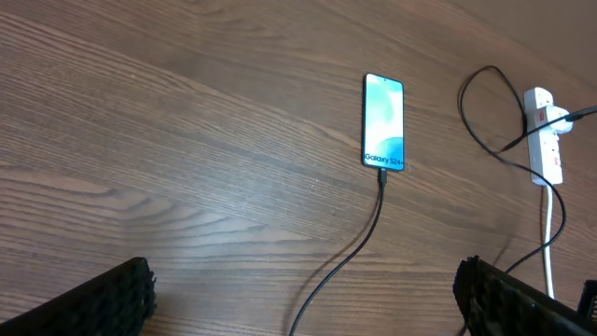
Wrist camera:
Operator: distance from camera to pixel <198, 254>? Round it. Answer in a sentence.
Robot: The depth is 36 cm.
Operator: For my depth test, please say which of pixel <158, 31> and pixel <531, 23> is the farther object. Answer in a sentence.
Robot: I'd go with pixel <531, 23>.
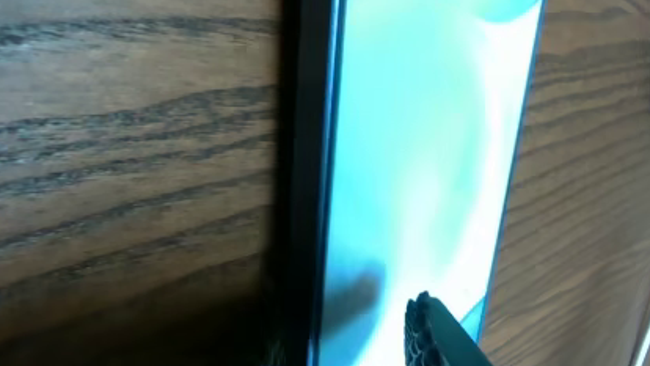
Operator: distance from camera to pixel <456, 44>? Round it. Answer in a sentence.
Robot: The depth is 9 cm.
Operator: For my depth test, please say which of pixel <525, 341> and pixel <305, 132> is the farther object. Answer in a sentence.
Robot: I'd go with pixel <525, 341>.
